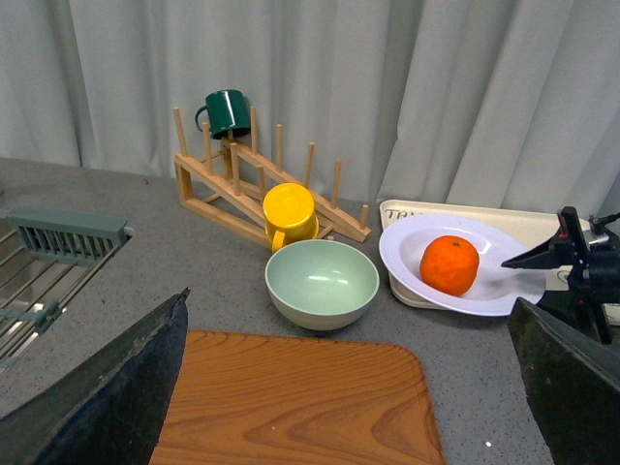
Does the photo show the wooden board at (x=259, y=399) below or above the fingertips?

In the photo, the wooden board at (x=259, y=399) is below the fingertips.

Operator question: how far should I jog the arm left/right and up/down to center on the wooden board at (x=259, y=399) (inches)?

Roughly 2.3 inches to the left and 10.1 inches down.

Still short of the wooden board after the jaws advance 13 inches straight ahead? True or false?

false

